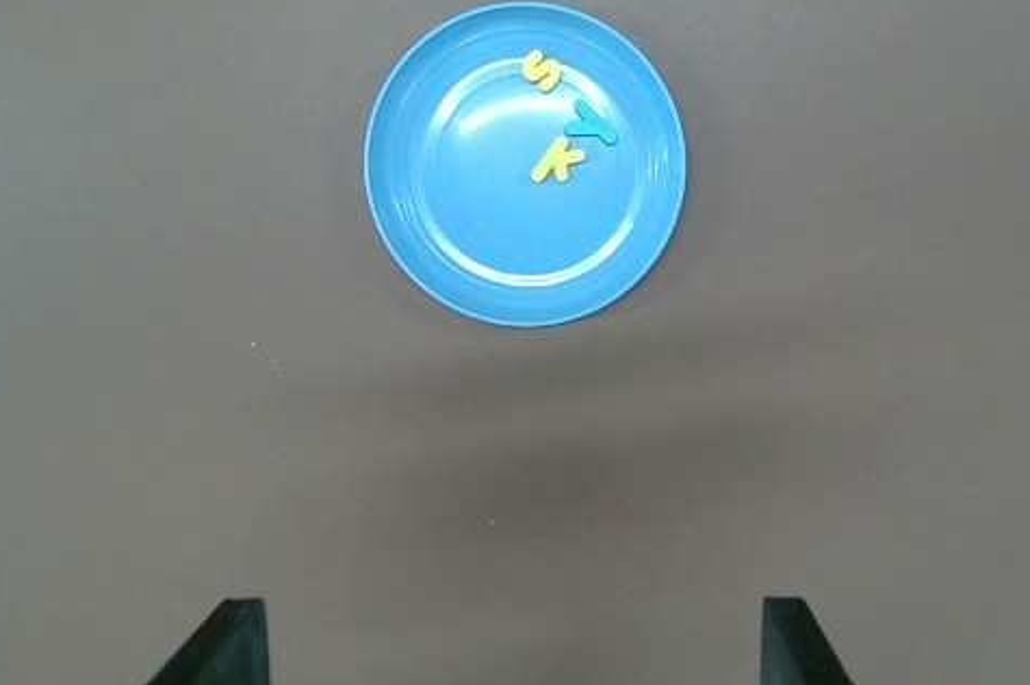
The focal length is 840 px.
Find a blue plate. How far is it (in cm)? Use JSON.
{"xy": [523, 137], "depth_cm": 52.8}
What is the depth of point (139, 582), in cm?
58.6
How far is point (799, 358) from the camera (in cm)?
55.4
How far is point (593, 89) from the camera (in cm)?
52.1
